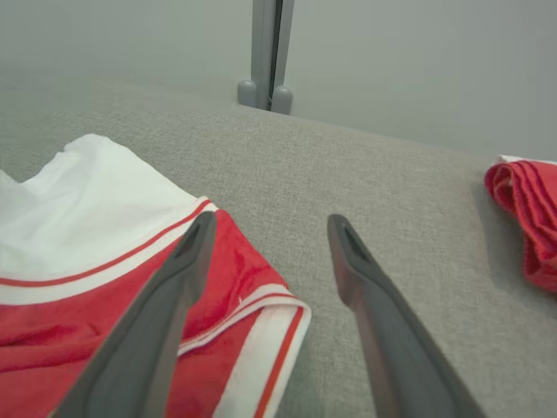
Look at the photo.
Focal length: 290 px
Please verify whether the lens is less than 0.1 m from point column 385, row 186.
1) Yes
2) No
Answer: 2
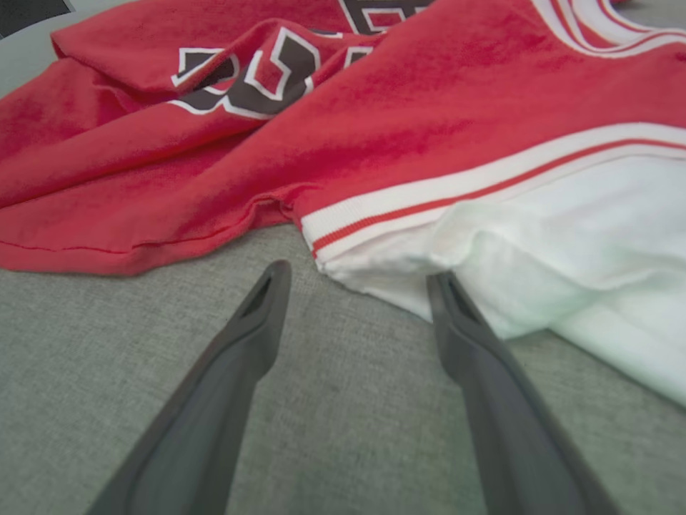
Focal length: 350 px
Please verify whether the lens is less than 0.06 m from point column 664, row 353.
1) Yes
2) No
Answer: 2
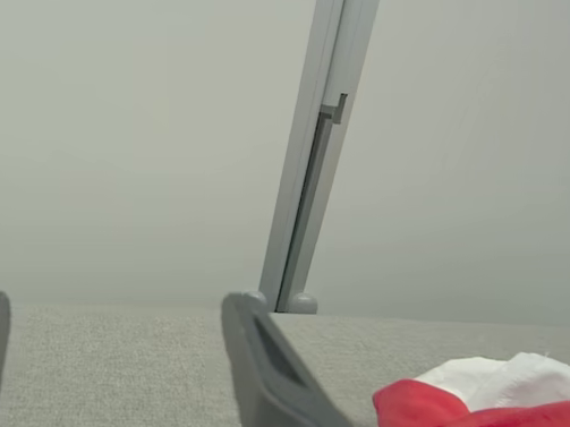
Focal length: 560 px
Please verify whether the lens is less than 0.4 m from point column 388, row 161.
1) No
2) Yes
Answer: 1
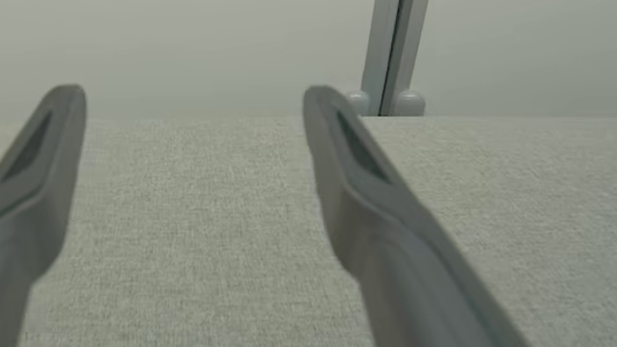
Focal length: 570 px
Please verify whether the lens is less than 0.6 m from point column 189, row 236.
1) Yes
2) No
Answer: 1
